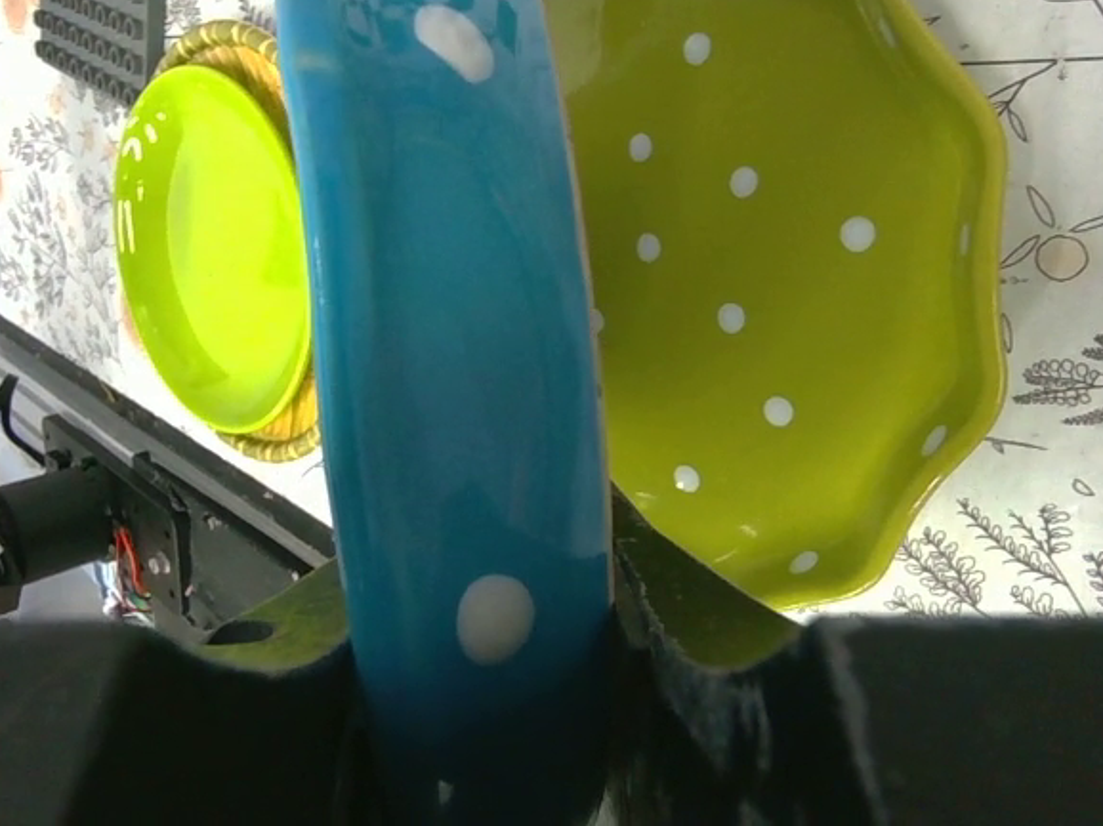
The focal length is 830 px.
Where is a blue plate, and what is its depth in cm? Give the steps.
Pixel: (420, 82)
Opposite edges: (318, 378), (595, 347)
Apparent size = sqrt((595 - 318)^2 + (378 - 347)^2) = 279 px
Actual size ≈ 2.4 cm
Depth = focal length * actual size / apparent size = 830 * 2.4 / 279 = 7.1 cm
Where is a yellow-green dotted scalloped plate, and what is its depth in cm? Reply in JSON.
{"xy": [790, 159], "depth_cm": 19.0}
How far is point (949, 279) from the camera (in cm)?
17.0
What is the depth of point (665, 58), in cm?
20.7
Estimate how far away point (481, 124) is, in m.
0.069
